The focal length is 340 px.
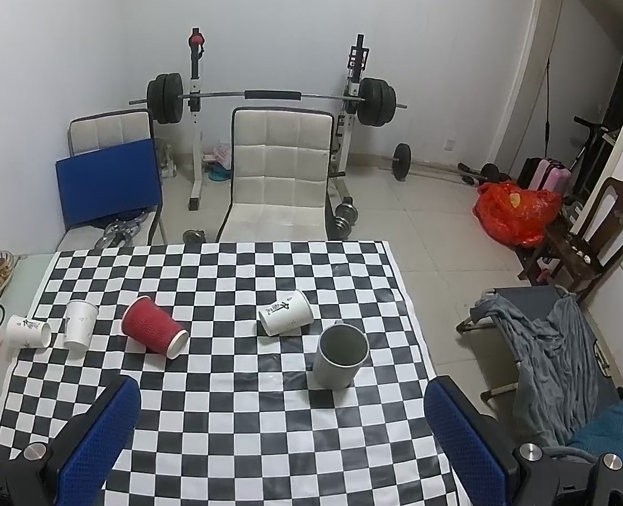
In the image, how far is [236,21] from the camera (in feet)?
6.046

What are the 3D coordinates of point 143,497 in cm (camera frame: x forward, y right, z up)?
(39.2, -26.1, -38.8)

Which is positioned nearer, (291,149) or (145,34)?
(291,149)

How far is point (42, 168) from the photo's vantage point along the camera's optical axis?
40.05 inches

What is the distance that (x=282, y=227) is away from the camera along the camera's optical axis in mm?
1409

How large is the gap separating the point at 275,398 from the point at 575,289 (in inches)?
75.21

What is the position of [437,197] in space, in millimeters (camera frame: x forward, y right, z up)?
(2620, 1019, 454)

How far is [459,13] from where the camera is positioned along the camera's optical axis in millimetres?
1953

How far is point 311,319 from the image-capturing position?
657mm

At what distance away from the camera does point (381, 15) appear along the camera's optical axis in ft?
6.400

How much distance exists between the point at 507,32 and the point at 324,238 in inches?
98.36

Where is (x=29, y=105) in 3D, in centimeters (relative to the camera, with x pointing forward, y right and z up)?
(85.0, -101.2, 58.1)

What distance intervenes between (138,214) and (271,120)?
700 millimetres

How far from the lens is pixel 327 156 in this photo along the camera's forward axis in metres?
1.379

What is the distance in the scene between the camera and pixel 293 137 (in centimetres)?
133.9

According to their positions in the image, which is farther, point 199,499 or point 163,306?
point 163,306

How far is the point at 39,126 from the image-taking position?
0.947 meters

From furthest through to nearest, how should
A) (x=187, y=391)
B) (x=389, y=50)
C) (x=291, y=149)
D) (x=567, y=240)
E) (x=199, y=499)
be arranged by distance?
(x=389, y=50) > (x=567, y=240) > (x=291, y=149) > (x=187, y=391) > (x=199, y=499)

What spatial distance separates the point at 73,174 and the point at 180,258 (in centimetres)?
86.2

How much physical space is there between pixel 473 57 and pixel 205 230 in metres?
2.457

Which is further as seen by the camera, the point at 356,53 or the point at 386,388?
the point at 356,53

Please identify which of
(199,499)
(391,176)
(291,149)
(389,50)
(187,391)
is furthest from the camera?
(391,176)

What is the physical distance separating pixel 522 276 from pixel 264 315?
211.1 centimetres
